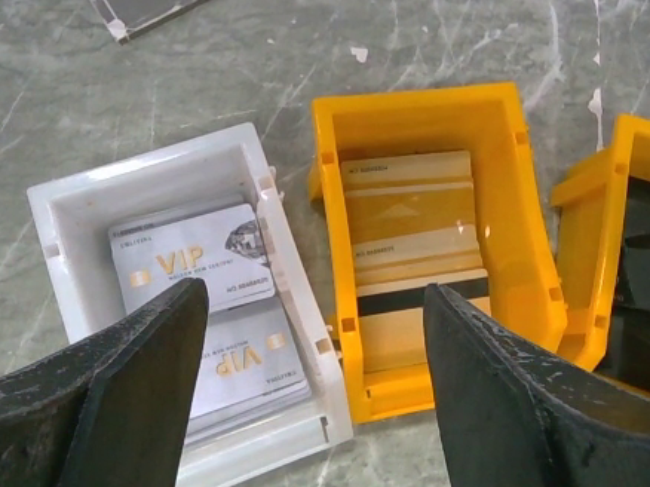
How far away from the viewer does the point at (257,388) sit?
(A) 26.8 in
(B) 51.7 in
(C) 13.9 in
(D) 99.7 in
(C) 13.9 in
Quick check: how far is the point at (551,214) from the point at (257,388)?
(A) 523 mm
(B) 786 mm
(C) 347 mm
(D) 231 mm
(D) 231 mm
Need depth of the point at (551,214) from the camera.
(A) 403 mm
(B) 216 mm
(A) 403 mm
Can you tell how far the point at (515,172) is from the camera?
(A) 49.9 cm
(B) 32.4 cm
(B) 32.4 cm
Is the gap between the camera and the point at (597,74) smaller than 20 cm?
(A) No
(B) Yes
(A) No
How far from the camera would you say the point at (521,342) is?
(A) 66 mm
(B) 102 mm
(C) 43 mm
(B) 102 mm
